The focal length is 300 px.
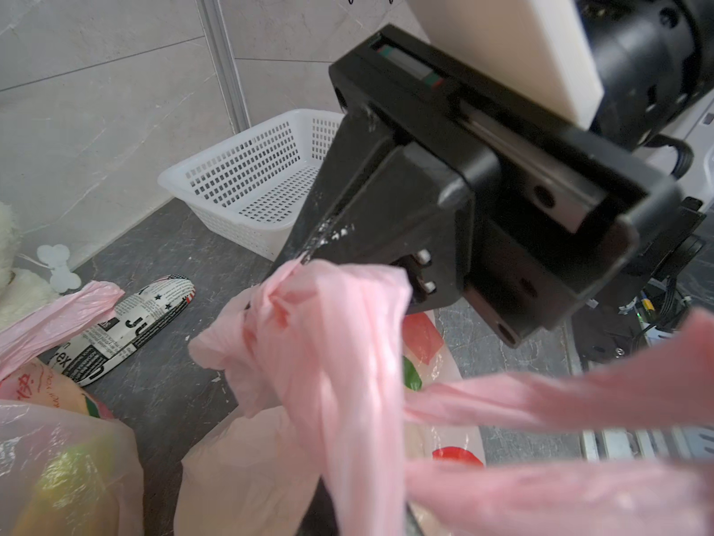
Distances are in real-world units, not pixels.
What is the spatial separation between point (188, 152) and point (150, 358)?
472 mm

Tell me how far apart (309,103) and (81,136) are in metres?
0.435

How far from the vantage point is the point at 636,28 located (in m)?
0.083

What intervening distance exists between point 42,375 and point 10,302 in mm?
105

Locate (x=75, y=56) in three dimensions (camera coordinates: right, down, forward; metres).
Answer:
(-0.435, -0.305, 0.452)

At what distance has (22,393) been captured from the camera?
0.766 feet

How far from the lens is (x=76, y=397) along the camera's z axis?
279mm

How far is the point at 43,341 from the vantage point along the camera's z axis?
0.221 metres

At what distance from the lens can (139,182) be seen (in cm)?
57.6

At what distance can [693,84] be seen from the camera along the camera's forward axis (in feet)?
0.302

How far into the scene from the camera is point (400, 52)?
0.095 m

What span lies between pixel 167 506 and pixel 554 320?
0.341m

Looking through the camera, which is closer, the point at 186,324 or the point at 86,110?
the point at 186,324

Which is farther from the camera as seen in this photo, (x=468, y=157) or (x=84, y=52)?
(x=84, y=52)

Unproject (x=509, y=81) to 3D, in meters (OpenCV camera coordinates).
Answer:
(0.038, -0.044, 0.073)

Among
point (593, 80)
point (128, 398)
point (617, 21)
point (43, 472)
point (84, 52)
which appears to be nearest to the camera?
point (593, 80)

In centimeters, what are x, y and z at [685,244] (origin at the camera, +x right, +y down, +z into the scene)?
(31.8, -2.1, 28.6)

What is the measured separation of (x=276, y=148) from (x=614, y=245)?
25.34 inches

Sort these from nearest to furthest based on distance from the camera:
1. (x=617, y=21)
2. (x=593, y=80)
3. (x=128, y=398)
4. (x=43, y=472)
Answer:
(x=593, y=80) < (x=617, y=21) < (x=43, y=472) < (x=128, y=398)

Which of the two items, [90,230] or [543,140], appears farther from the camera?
[90,230]

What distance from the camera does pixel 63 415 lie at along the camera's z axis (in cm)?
21.1

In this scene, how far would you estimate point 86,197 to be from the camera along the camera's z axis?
503 millimetres

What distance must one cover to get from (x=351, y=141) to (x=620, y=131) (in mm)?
83
